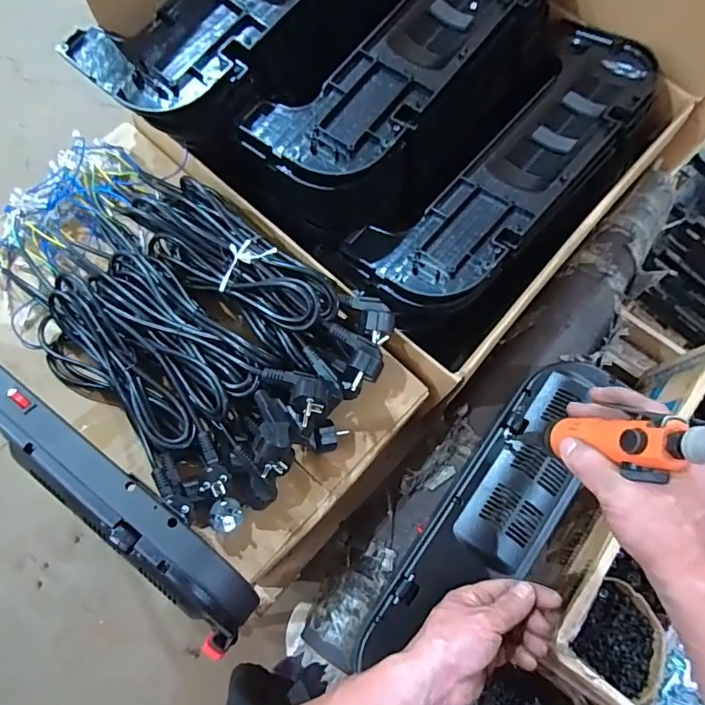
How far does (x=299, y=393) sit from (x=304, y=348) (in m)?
0.076

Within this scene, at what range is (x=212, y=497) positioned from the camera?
1.604 ft

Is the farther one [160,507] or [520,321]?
[520,321]

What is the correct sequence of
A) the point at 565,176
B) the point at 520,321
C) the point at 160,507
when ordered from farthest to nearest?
the point at 520,321 > the point at 565,176 > the point at 160,507

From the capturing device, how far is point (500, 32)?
0.664 m

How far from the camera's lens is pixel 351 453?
557 mm

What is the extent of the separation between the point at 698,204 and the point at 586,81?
81.7 cm

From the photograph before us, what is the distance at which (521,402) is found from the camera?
2.028ft

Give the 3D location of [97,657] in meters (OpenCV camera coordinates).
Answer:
(-0.755, 0.902, 1.287)

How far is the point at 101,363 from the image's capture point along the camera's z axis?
534mm

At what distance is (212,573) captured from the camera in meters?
0.405

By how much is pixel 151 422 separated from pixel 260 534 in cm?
17.3

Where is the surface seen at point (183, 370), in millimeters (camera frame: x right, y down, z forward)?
(-188, 23, 522)

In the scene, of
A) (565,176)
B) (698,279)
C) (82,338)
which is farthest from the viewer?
(698,279)

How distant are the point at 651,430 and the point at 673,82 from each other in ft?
2.008

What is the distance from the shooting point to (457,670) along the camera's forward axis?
0.414m

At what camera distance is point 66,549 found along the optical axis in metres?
1.308

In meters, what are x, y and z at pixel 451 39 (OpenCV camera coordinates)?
(0.117, -0.380, 0.668)

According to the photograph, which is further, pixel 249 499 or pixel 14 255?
pixel 14 255

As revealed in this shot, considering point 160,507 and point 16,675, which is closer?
point 160,507

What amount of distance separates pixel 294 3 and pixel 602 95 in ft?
1.476

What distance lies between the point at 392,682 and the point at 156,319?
43.7 centimetres

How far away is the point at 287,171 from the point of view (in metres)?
0.595
